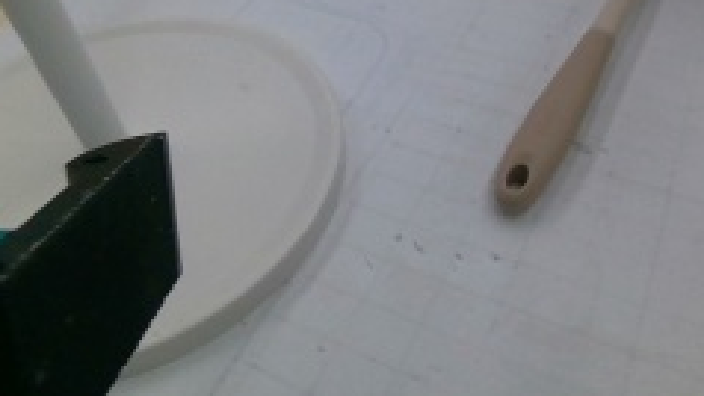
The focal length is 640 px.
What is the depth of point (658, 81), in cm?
32.5
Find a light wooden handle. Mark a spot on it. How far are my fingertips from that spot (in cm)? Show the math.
Where the fingertips would meet: at (442, 175), depth ≈ 11.4 cm
Light wooden handle: at (536, 146), depth ≈ 27.4 cm
Forward = object depth − fingertip depth = 27.4 − 11.4 = 16.0 cm
Right of the fingertips ≈ 5.4 cm
Down from the fingertips ≈ -0.2 cm
Total distance = √(forward² + right² + down²) = √(16.0² + 5.4² + (-0.2)²) = 16.9 cm
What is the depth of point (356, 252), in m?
0.26
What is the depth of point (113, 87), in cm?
32.4
